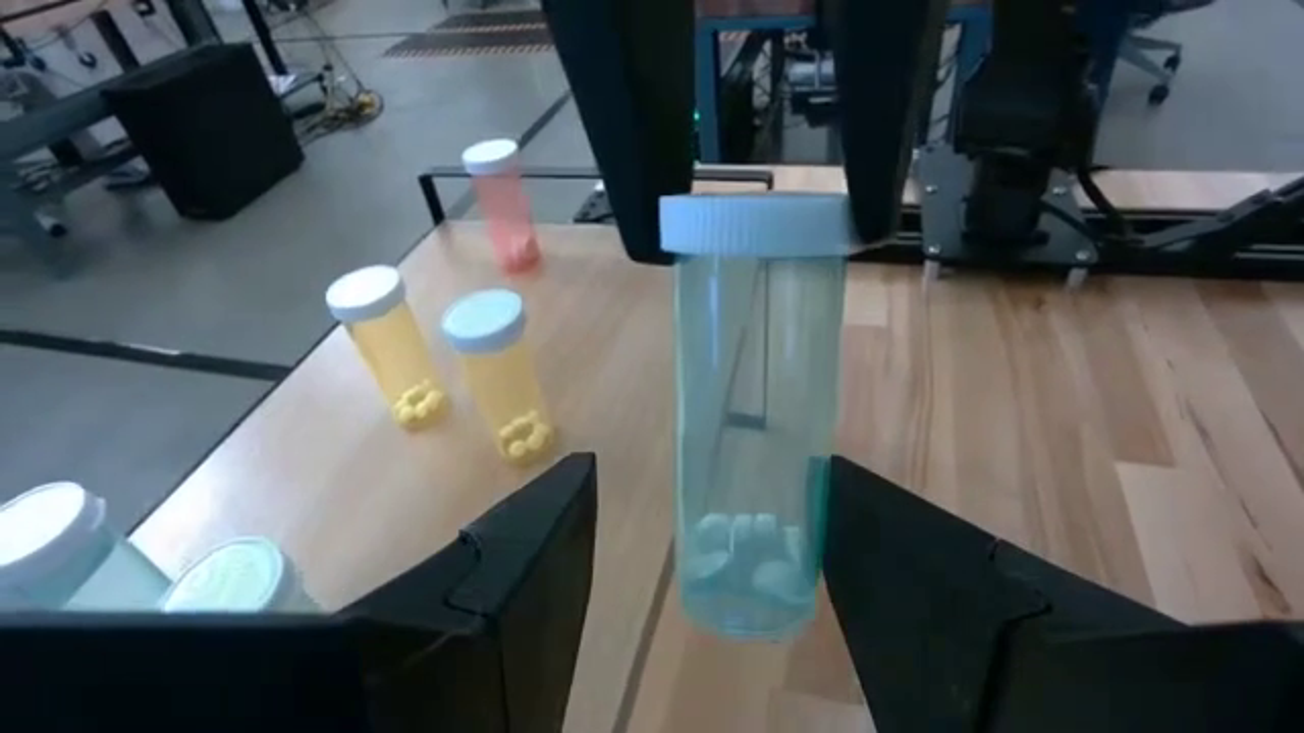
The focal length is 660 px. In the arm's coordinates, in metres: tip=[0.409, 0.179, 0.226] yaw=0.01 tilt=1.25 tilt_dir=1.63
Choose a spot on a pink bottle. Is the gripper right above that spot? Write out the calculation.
Pink bottle: at (492, 159)
Where the gripper would land: (717, 486)
Error right in the picture ≈ -0.093 m
Error up in the picture ≈ 0.233 m
Picture right, in the arm's axes = (cos(yaw), sin(yaw)) = (cos(0.01), sin(0.01)) = (1.000, 0.010)
Picture up, in the arm's axes = (-sin(yaw), cos(yaw)) = (-0.010, 1.000)
Move = error right × picture right + error up × picture up = -0.093 × (1.000, 0.010) + 0.233 × (-0.010, 1.000) = (-0.095, 0.232) m
Goal = tip + move = (0.409, 0.179) + (-0.095, 0.232) = (0.314, 0.411) m
Distance to move = √((-0.095)² + 0.232²) = 0.251 m
Lined up (within 0.02 m)? 0.251 ≥ 0.02, so no
